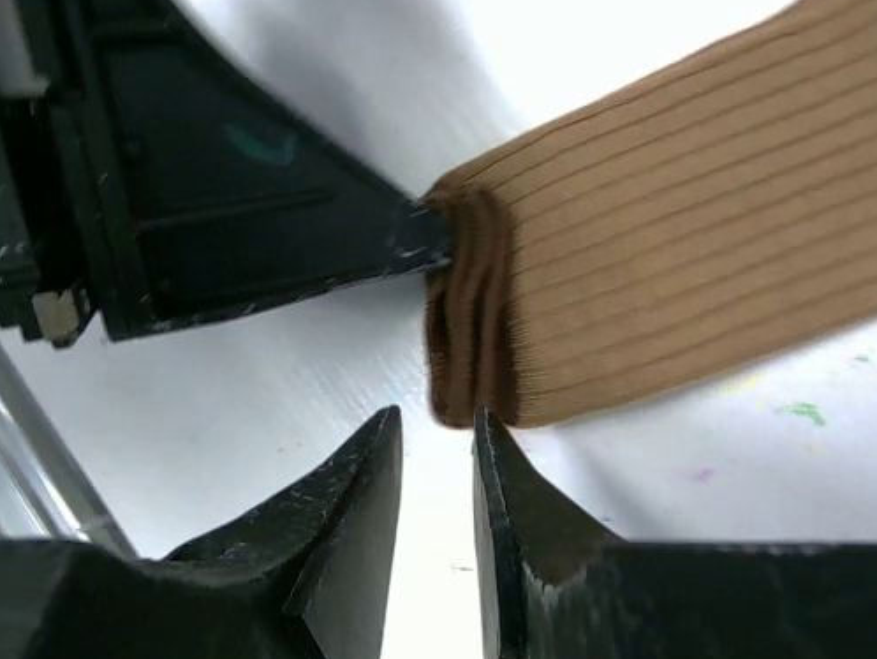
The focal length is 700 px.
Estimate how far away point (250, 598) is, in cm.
5.7
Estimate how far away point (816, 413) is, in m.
0.17
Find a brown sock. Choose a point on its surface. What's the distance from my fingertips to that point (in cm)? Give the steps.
Where the fingertips would meet: pixel (435, 428), depth ~ 14.9 cm
Brown sock: pixel (800, 182), depth ~ 16.6 cm
Forward = object depth - fingertip depth = 16.6 - 14.9 = 1.7 cm
Right of the fingertips ~ 8.8 cm
Down from the fingertips ~ -5.7 cm
Total distance = sqrt(forward**2 + right**2 + down**2) = sqrt(1.7**2 + 8.8**2 + (-5.7)**2) = 10.6 cm
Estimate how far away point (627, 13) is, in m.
0.18
